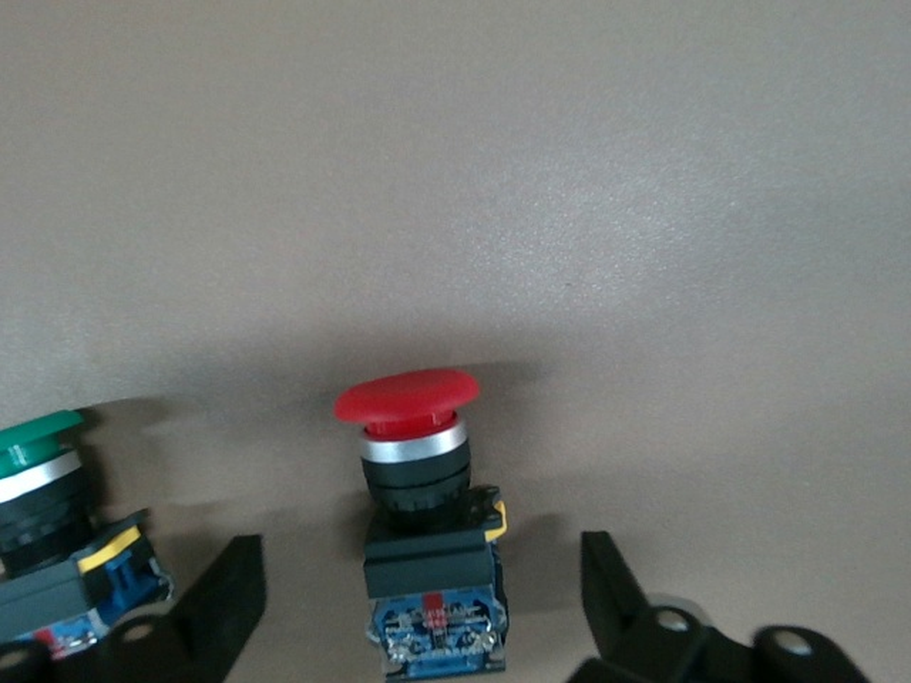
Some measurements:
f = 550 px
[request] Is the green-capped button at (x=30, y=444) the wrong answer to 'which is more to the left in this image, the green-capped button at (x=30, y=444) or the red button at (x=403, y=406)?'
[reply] no
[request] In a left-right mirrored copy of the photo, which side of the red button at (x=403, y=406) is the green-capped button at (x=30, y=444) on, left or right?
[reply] right
